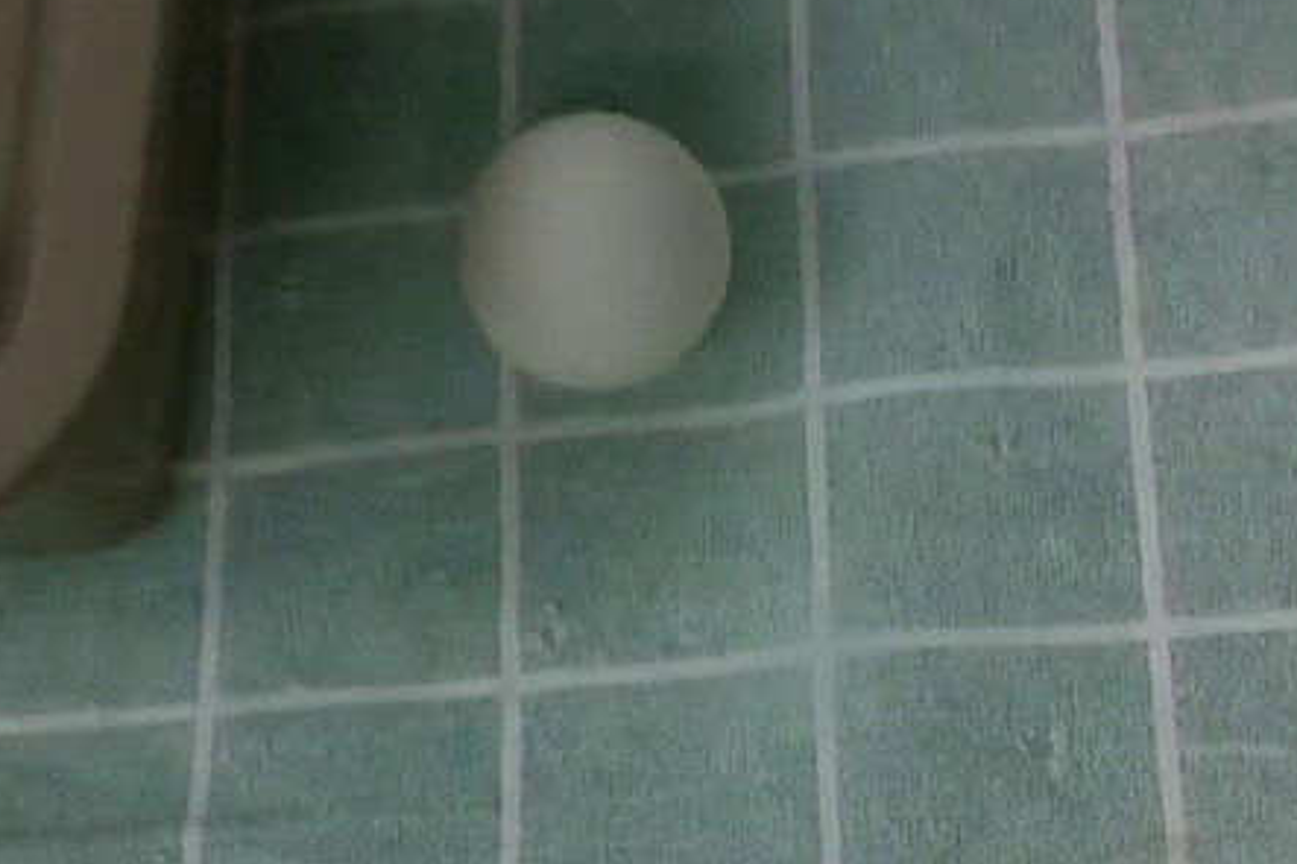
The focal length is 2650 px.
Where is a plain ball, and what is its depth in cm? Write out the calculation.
Pixel: (595, 250)
Endpoints: (597, 112), (597, 393)
Size in the image = 393 - 112 = 281 px
Real size ~ 4.1 cm
Depth = focal length * real size / size in the image = 2650 * 4.1 / 281 = 38.7 cm
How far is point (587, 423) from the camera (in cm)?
40.9
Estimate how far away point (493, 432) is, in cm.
41.2
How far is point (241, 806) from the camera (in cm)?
39.9
